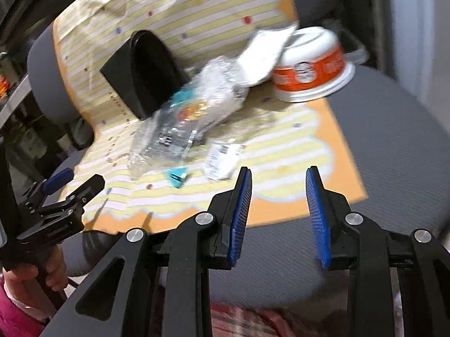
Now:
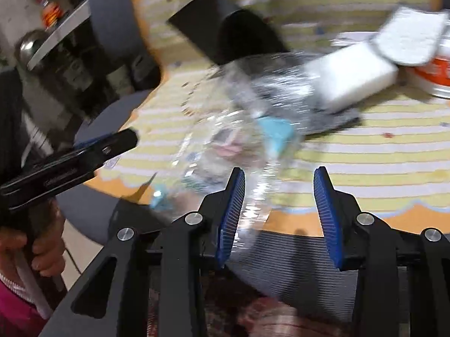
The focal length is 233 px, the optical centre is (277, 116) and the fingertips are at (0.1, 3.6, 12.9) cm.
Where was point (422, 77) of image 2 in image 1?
[279, 89]
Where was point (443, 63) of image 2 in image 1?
[290, 72]
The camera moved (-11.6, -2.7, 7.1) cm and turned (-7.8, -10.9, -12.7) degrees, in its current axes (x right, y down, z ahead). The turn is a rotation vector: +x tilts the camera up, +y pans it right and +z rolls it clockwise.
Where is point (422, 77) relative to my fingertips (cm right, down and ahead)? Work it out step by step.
Same point in image 1: (279, 89)
Lens distortion: too large to triangulate
Depth ~ 27.8 cm
Right of the camera ~ 20.3 cm
Down from the camera ~ -5.5 cm
Offset = (right, down, depth) - fingertips = (20.3, -5.5, 27.8) - (0.1, 3.6, 12.9) = (20.2, -9.1, 14.9) cm
Between the fingers? no
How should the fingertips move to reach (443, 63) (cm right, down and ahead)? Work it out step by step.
Same point in image 1: (290, 72)
Lens distortion: too large to triangulate
Depth ~ 24.1 cm
Right of the camera ~ 21.5 cm
Down from the camera ~ -6.8 cm
Offset = (right, down, depth) - fingertips = (21.5, -6.8, 24.1) - (0.1, 3.6, 12.9) = (21.4, -10.4, 11.2) cm
Between the fingers? no
